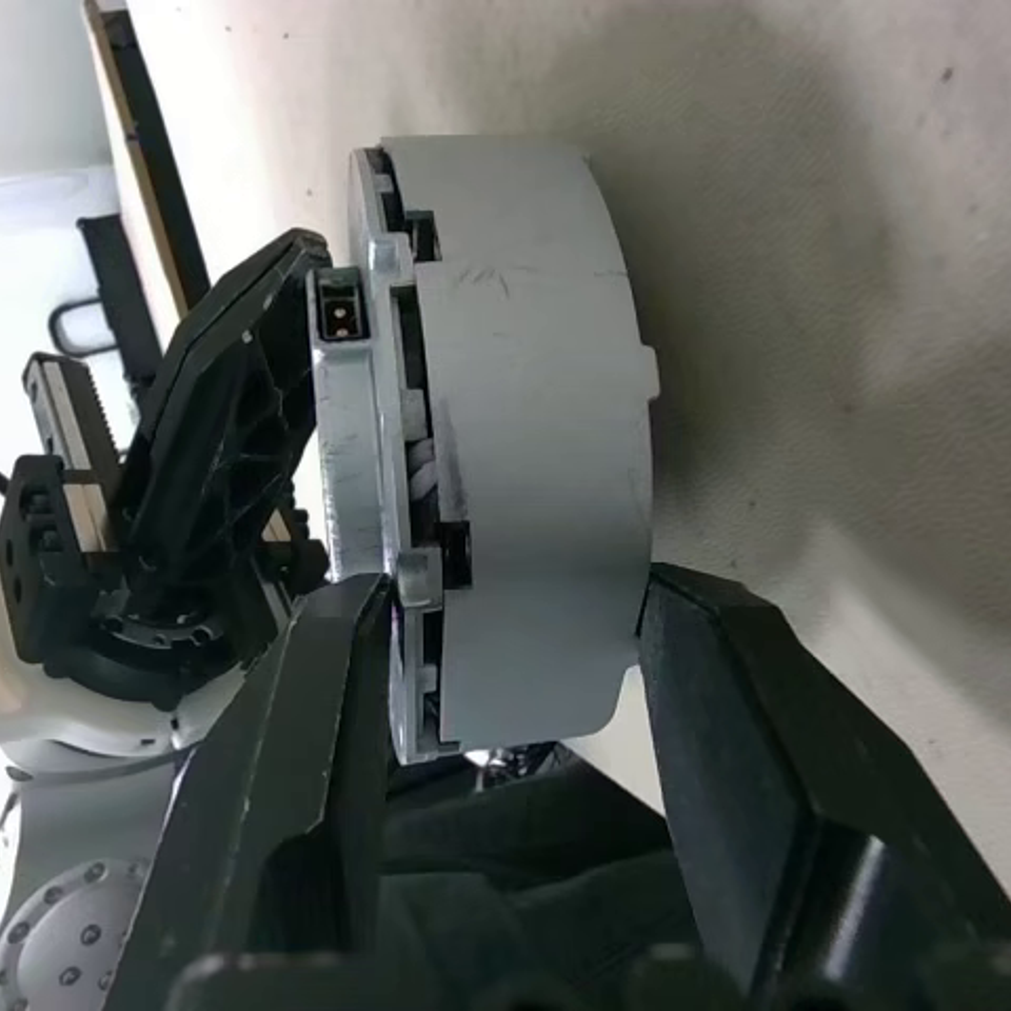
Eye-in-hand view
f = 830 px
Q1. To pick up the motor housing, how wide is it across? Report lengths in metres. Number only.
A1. 0.039

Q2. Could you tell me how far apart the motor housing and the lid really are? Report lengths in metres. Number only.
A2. 0.025

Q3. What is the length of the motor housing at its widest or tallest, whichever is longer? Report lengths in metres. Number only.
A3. 0.078

